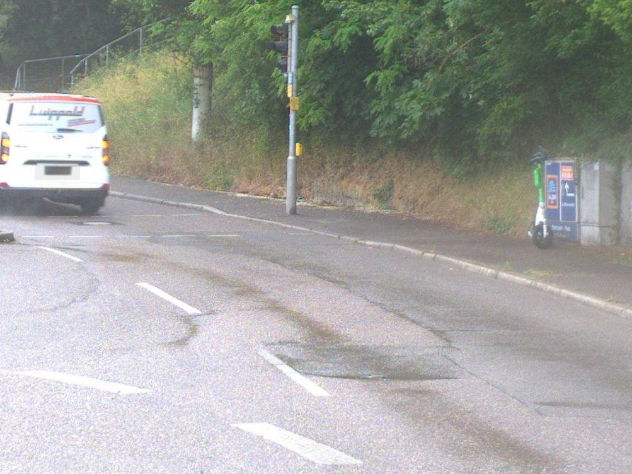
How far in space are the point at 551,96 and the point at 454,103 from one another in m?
4.17

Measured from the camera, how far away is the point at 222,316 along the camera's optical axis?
63.6ft

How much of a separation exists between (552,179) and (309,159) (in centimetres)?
892

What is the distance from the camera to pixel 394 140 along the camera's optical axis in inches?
1449

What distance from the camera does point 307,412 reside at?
13.0 m

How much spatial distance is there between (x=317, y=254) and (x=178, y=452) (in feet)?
52.9

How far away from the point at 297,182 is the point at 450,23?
6.02 meters

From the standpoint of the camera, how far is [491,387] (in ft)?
47.3

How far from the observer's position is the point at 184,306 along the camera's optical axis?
19924 millimetres

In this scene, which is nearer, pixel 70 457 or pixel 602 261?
pixel 70 457

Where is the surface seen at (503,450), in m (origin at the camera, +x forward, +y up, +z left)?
(11.66, -1.14, -1.01)

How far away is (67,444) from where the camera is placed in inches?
458

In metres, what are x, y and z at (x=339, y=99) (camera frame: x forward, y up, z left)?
(36.67, 2.32, -0.40)

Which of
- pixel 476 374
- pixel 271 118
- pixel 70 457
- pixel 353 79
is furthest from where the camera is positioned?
pixel 271 118

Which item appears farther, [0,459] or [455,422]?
[455,422]

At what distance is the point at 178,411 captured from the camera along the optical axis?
12964 millimetres

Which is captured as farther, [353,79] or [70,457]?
[353,79]

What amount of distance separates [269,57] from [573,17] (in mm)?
13154

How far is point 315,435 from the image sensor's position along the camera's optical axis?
471 inches

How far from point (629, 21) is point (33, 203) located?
536 inches

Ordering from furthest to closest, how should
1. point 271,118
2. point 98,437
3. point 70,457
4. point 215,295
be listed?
1. point 271,118
2. point 215,295
3. point 98,437
4. point 70,457

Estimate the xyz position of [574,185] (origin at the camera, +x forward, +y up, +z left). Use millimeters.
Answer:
(28639, 676, -3428)

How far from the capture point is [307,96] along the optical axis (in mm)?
34268
